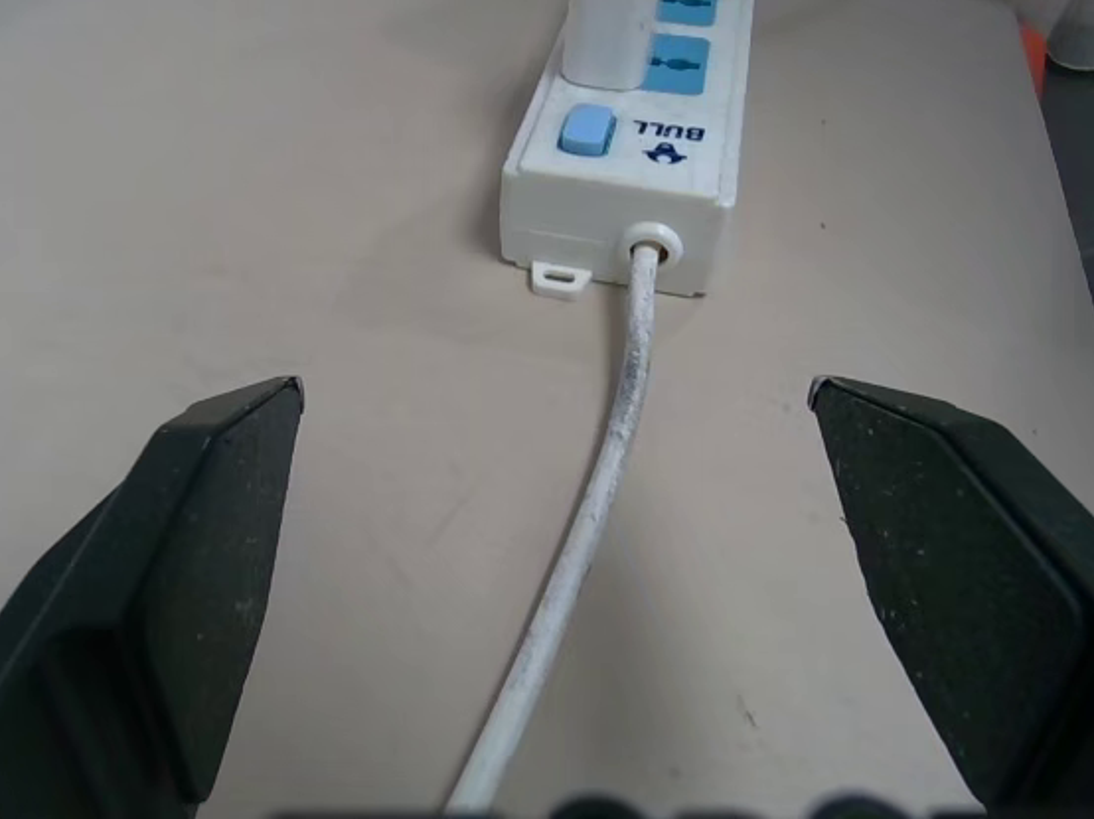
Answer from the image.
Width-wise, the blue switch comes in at 1.2 cm.
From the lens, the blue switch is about 18.6 cm away.
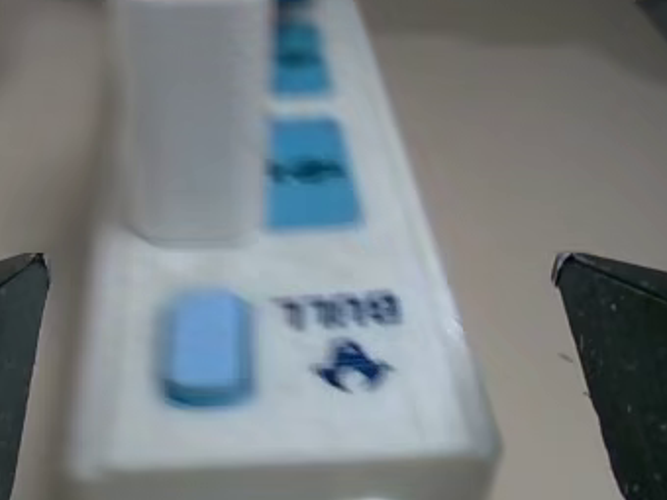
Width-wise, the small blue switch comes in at 1.4 cm.
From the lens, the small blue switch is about 11.2 cm away.
